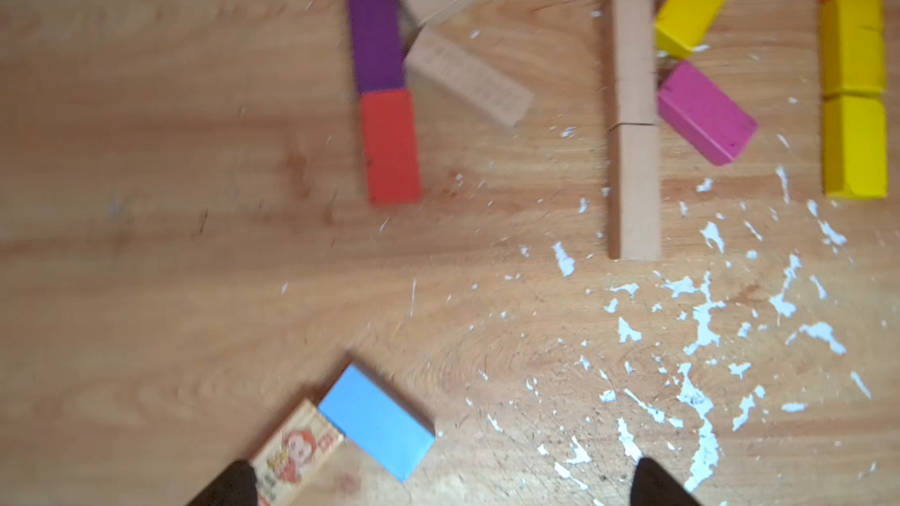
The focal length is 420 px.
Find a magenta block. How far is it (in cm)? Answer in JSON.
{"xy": [697, 109], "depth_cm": 25.1}
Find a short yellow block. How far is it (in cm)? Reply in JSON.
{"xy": [850, 17], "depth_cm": 26.5}
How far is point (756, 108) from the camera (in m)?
0.27
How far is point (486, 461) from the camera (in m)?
0.24
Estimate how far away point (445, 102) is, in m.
0.25
